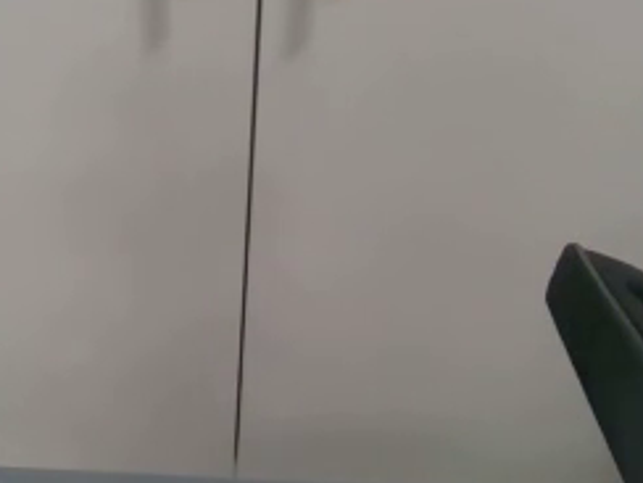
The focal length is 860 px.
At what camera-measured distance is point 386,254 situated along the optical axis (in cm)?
61.3

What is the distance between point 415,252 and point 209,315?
0.515ft

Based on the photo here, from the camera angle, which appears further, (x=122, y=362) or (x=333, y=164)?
(x=122, y=362)

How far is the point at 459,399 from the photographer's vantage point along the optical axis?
70.5 centimetres

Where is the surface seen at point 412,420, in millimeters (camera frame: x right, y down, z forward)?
(72, 150, 718)

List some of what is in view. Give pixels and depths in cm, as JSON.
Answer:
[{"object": "cabinet doors", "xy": [256, 125], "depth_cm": 54.5}]

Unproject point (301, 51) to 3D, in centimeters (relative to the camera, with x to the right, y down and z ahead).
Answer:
(-1.5, -11.1, 51.8)

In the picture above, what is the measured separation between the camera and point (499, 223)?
0.602m

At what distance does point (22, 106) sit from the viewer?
1.719 ft

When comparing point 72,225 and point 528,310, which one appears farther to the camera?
point 528,310

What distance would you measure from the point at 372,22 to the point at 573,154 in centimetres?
15.9

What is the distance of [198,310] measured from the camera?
632mm

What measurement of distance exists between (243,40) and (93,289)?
0.221m

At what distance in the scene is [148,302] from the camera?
62.6cm

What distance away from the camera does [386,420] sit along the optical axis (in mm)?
717

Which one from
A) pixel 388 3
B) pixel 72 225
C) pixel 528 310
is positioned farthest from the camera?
pixel 528 310

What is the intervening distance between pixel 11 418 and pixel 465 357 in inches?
14.96

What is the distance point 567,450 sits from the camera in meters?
0.748
